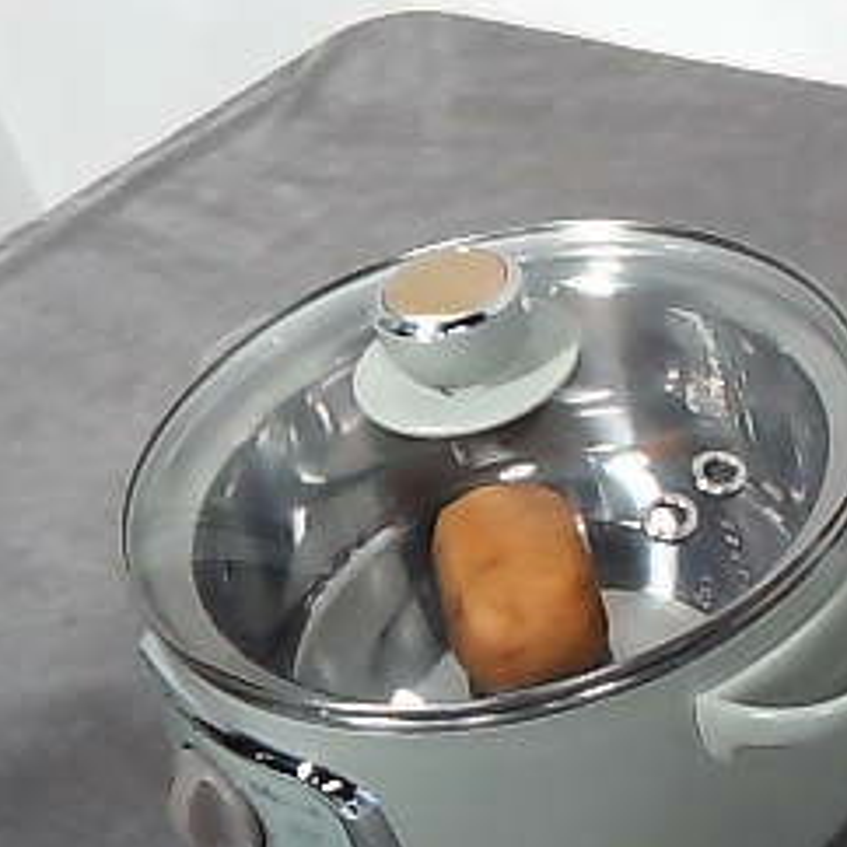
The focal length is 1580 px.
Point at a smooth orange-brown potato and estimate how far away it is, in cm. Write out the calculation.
Pixel: (526, 617)
Edge pixels: (442, 602), (588, 565)
Apparent span = √((588 - 442)² + (602 - 565)²) = 151 px
Physical span ≈ 4.9 cm
Distance from the camera = focal length · physical span / apparent span = 1580 · 4.9 / 151 = 51.3 cm
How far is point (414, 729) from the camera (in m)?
0.413
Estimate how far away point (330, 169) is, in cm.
95.3
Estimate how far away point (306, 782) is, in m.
0.435
